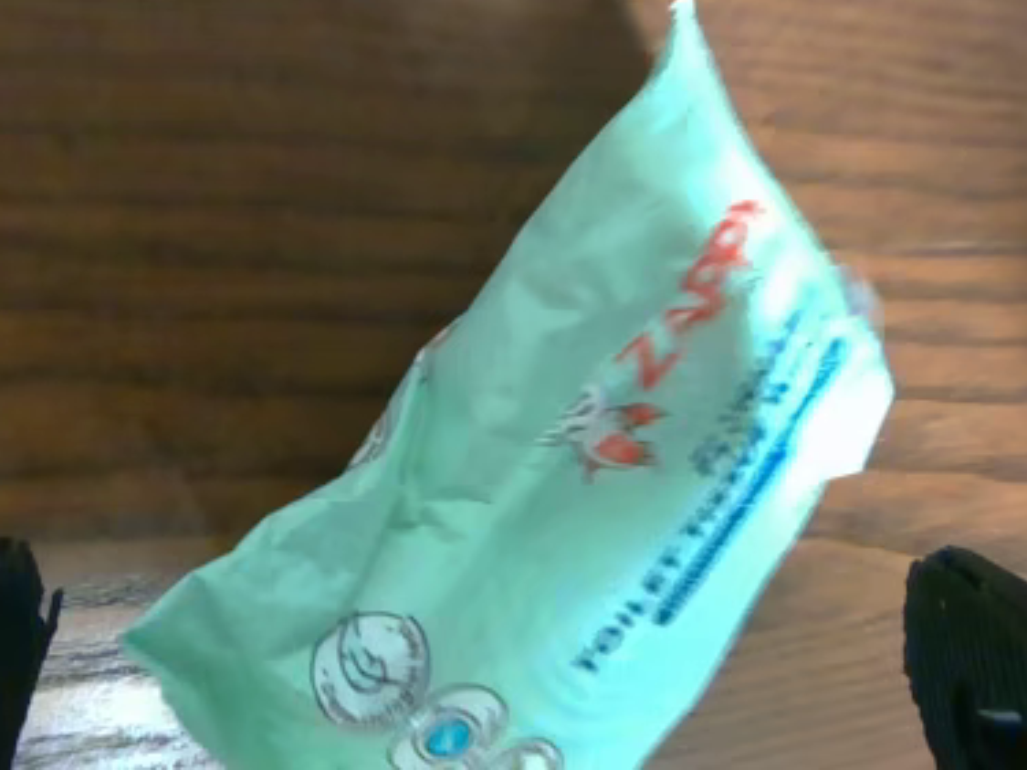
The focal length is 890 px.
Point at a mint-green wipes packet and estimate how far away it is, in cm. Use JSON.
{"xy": [472, 617], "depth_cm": 10.7}
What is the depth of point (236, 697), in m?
0.095
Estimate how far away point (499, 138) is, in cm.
15.3
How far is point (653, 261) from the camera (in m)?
0.122
